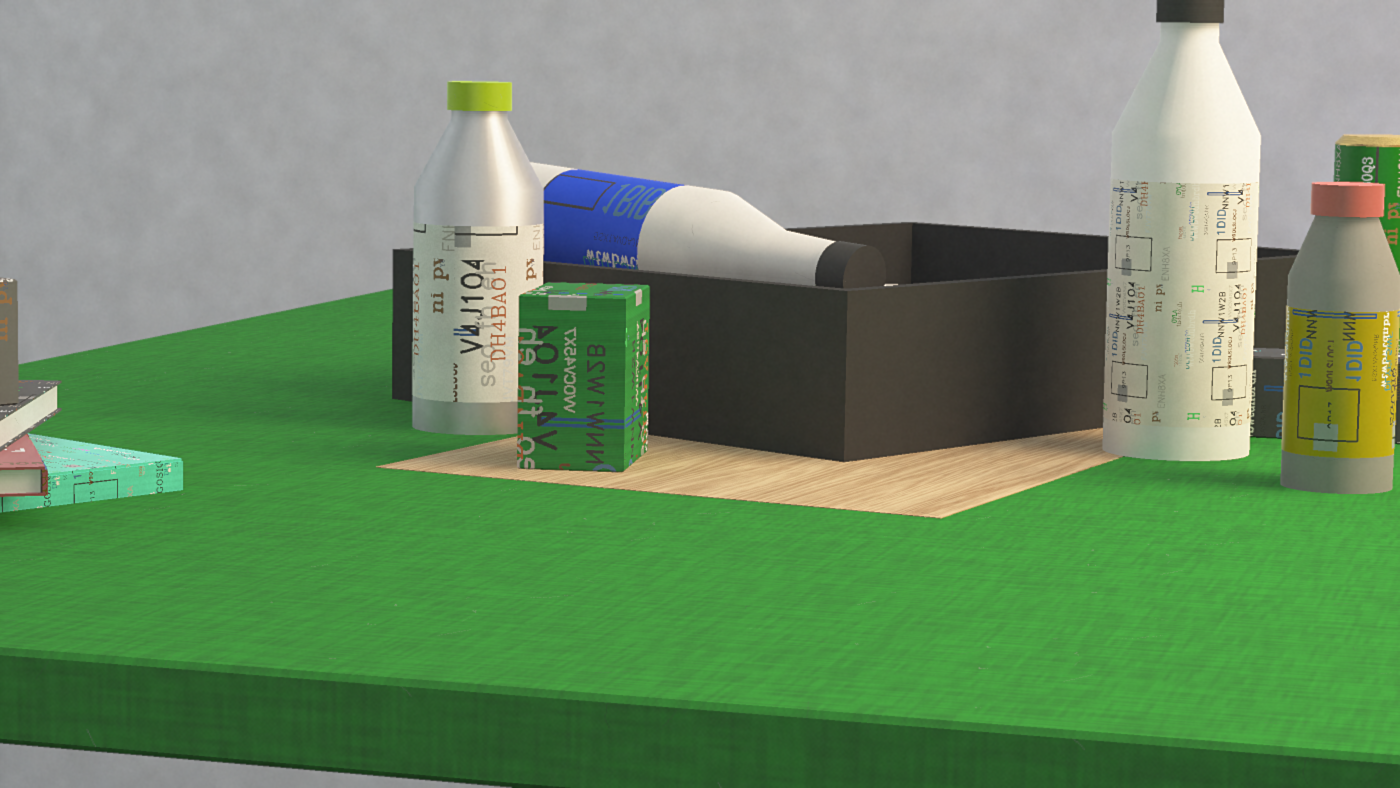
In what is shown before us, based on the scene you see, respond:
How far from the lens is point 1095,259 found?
1.789m

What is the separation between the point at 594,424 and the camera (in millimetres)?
1361

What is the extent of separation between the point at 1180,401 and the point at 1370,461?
0.113m

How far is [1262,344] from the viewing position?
1633 mm

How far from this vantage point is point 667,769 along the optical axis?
91.3cm

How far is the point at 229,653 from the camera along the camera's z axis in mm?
967

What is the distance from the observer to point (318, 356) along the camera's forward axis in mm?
1808

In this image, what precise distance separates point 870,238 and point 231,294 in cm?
262.0

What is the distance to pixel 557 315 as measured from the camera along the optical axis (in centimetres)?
135.8

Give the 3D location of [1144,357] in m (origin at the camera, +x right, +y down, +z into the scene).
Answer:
(0.197, -0.016, 1.429)

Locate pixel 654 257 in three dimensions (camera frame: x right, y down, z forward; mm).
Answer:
(-21, -64, 1515)

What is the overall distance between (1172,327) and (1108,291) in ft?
0.134

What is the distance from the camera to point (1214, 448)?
1430 mm

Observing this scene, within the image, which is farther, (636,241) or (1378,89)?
(1378,89)

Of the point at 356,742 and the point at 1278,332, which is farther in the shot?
the point at 1278,332

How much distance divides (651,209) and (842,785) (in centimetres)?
65.8

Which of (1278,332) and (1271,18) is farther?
(1271,18)
